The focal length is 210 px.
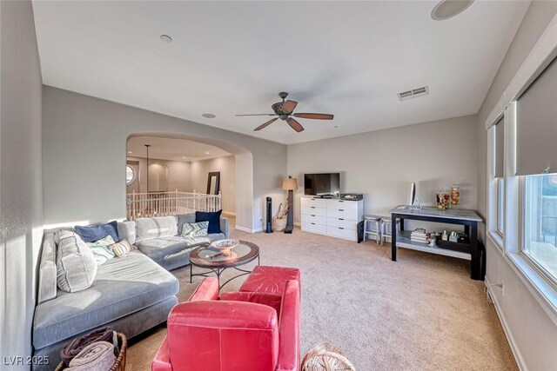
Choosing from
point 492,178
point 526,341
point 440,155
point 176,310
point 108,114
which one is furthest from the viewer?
point 440,155

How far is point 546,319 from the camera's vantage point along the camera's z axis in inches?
49.9

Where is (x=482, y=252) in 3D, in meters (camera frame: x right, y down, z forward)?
(2.92, 0.96, 3.03)

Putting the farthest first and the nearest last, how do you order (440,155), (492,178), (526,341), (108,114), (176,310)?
(440,155) → (108,114) → (492,178) → (526,341) → (176,310)

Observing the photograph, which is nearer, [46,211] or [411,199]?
[46,211]

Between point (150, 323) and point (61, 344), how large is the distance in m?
0.57

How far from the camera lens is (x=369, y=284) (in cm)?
284

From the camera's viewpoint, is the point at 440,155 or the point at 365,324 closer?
the point at 365,324

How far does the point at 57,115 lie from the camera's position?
2.86m

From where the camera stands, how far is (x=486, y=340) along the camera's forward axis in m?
1.85

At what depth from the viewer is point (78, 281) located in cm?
185

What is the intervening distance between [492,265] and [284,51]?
11.3 feet

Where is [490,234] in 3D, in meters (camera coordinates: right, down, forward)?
(2.64, 0.61, 2.63)

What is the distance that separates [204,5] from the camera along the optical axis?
1.51 meters

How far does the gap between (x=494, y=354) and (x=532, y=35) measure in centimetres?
244

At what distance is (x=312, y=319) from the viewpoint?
6.97ft

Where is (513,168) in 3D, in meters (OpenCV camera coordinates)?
(2.13, -0.15, 1.92)

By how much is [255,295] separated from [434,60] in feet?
9.30

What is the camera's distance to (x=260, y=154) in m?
5.89

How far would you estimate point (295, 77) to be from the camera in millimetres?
2504

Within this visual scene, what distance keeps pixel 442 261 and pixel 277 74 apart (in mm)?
4024

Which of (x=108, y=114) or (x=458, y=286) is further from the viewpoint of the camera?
(x=108, y=114)

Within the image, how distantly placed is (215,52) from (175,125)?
2451 millimetres
